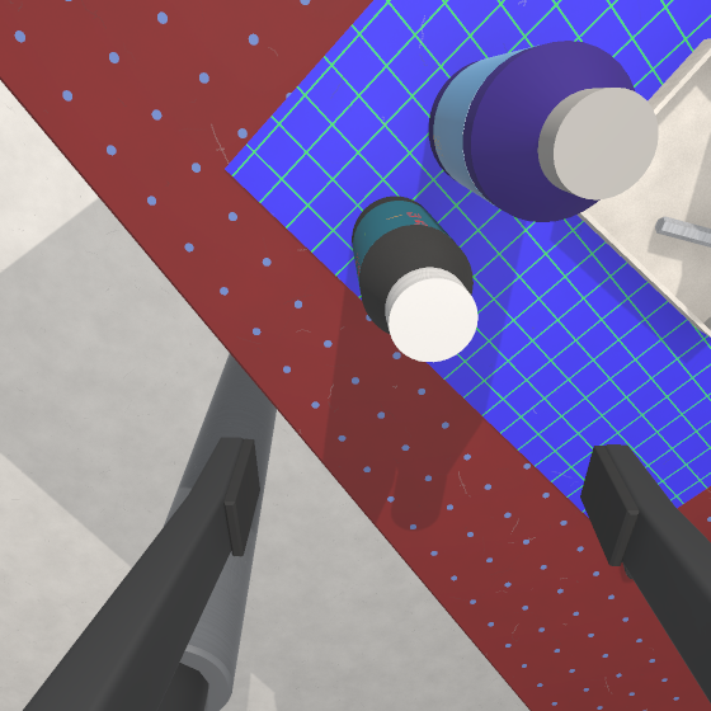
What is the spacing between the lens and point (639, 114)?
6.17 inches

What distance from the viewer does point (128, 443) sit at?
1046 millimetres

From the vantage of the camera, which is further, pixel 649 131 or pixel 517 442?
pixel 517 442

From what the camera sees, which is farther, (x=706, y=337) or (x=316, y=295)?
(x=706, y=337)

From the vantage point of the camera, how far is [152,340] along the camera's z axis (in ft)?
3.160

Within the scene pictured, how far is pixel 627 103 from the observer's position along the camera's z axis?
0.155 meters

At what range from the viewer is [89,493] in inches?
42.85

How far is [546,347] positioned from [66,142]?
0.276m

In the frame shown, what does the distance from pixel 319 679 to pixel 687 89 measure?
1425 millimetres

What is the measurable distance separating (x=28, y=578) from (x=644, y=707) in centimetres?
117.0

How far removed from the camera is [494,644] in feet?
1.423

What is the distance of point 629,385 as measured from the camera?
1.121 ft

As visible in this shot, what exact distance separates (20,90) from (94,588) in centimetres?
118.4

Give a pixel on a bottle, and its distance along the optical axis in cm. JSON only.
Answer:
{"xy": [414, 279], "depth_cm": 18.5}

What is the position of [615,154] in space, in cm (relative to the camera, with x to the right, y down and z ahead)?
(7.4, -5.8, 16.1)

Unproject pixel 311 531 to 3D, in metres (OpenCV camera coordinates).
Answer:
(-0.090, 0.361, 1.154)

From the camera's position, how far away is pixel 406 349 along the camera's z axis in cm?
19.1

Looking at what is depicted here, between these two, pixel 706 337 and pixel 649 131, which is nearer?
pixel 649 131

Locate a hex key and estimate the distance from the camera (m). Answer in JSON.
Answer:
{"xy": [683, 231], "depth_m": 0.292}

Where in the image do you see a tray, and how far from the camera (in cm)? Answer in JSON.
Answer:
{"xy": [671, 196], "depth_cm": 29.2}
